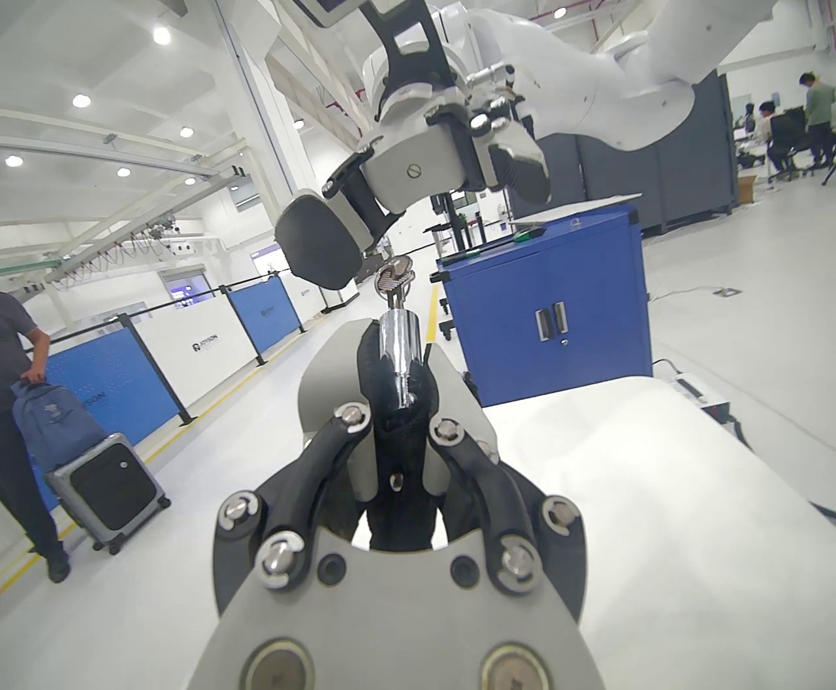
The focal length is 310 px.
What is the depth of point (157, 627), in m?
1.065
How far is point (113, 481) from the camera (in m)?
1.548
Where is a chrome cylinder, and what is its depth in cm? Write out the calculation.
Pixel: (399, 324)
Edge pixels: (381, 359), (421, 356)
Size in the image = √((421 − 381)² + (359 − 356)²) = 40 px
Actual size ≈ 1.7 cm
Distance = focal length × actual size ÷ size in the image = 310 × 1.7 ÷ 40 = 13.2 cm
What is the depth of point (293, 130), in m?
5.390
